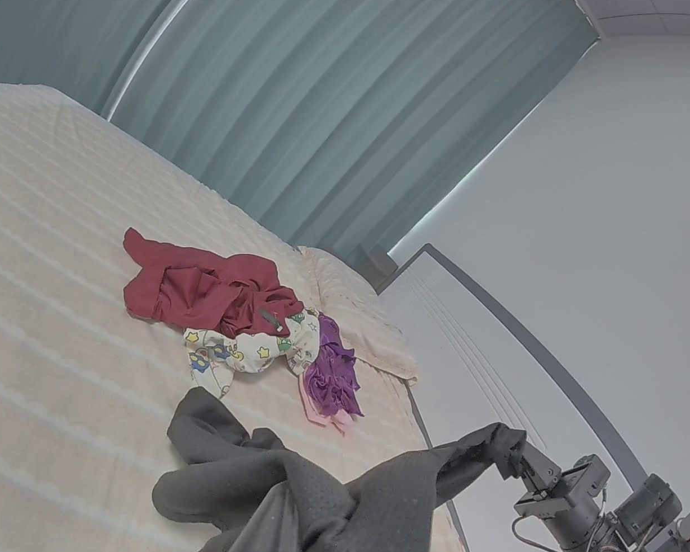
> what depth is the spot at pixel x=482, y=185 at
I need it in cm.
151.2
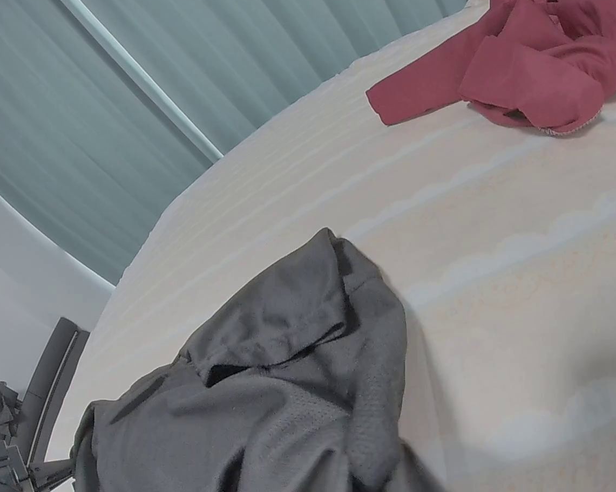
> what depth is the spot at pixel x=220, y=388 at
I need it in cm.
15.0
